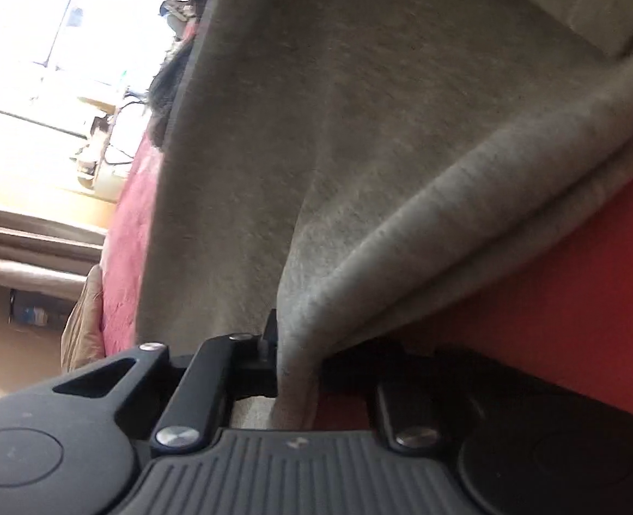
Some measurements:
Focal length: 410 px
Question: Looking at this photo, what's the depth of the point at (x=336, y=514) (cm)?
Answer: Its depth is about 4.4 centimetres.

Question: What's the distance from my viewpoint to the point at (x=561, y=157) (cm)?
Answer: I'd say 7.2 centimetres.

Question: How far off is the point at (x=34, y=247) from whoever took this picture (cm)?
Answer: I'd say 127.0 centimetres.

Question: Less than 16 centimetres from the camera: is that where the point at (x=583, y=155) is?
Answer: Yes.

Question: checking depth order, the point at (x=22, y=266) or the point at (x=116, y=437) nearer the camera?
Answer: The point at (x=116, y=437) is closest.

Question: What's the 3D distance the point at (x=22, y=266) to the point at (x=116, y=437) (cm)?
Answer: Approximately 154.6 centimetres.

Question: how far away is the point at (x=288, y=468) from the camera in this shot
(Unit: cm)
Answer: The depth is 5.2 centimetres.

